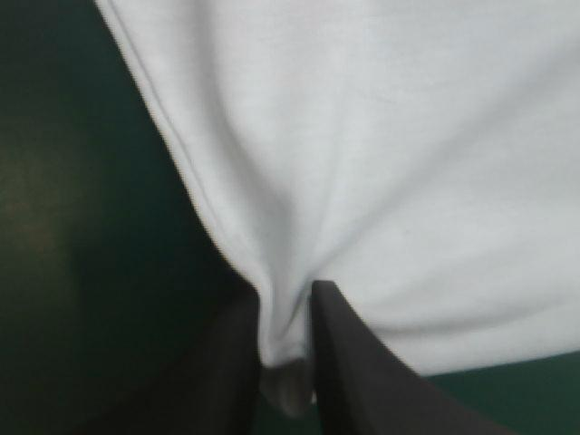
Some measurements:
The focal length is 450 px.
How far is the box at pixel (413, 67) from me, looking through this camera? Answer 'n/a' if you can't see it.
n/a
Tell me the distance between the camera and the cloth at pixel (362, 163). Answer 'n/a' if you can't see it.
The cloth at pixel (362, 163) appears at a camera distance of 13.4 cm.
